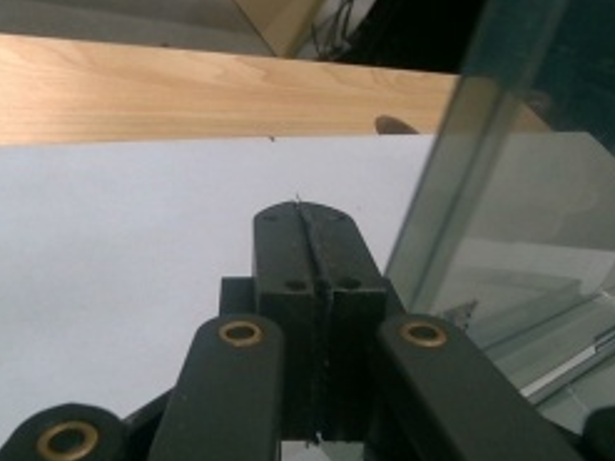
Camera distance of the spot at x=133, y=230 (millimeters)? No need to be exact.
195 mm
Estimate the camera's range to the spot at x=190, y=58. (in millimeters) No need to be exact.
332 mm
From the spot at x=190, y=58, how far is the spot at x=282, y=195 (millimeters)? No need to be exact.
135 mm
If you stretched a string from the spot at x=399, y=352 straight to the spot at x=133, y=230, how long would it be (millimeters)? No need to be exact.
146 mm
Is the distance from the camera to the spot at x=260, y=128 greater than the distance to the spot at x=282, y=195?
Yes
Straight-line distance, the spot at x=260, y=128 to the spot at x=372, y=168 (millimeters)? No need to be exact.
70 mm
